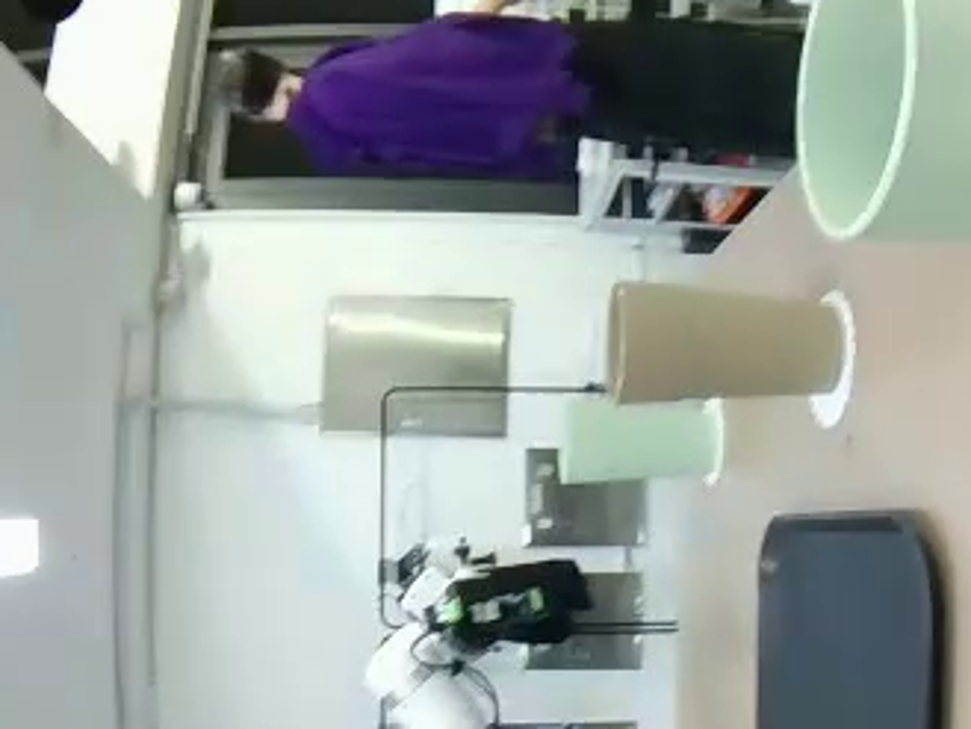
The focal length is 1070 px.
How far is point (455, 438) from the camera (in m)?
4.502
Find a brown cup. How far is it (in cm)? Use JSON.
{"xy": [680, 340], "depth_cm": 70.1}
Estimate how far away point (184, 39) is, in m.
4.230
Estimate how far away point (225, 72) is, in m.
2.612
